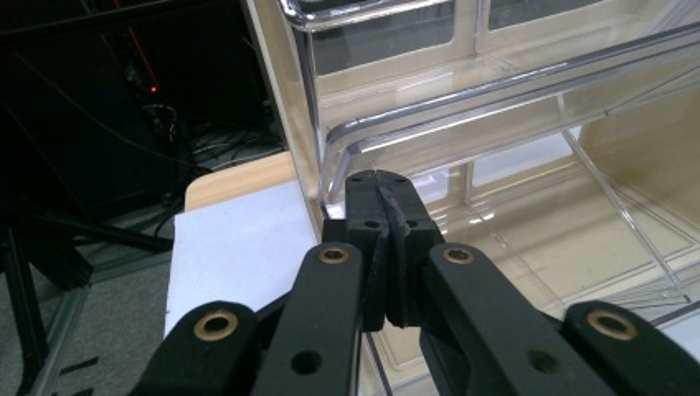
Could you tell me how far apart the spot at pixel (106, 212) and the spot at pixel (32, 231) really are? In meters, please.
Somewhere around 0.266 meters.
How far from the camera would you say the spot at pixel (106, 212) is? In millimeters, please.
Close to 1205 millimeters.
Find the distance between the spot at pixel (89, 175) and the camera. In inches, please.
Estimated at 44.2 inches.
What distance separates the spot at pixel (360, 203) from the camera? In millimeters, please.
It's 100 millimeters away.
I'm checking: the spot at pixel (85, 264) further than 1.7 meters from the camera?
Nope
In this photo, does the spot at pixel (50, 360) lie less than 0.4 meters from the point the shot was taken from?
Nope
